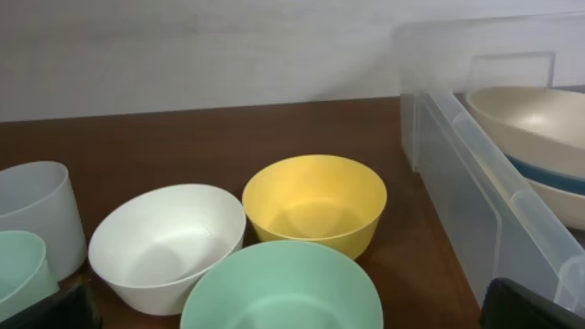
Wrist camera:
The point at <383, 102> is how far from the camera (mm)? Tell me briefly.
Seen from the camera, the point at <383, 102> lies at a depth of 599 mm.
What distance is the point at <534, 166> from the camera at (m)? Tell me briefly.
The point at <534, 166> has a depth from the camera of 0.302 m.
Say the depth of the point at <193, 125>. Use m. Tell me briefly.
The camera is separated from the point at <193, 125> by 0.580 m.
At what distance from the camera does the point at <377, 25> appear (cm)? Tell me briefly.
From the viewpoint of this photo, the point at <377, 25> is 56.2 cm away.
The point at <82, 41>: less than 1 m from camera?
Yes.
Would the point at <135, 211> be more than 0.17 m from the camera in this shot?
Yes.
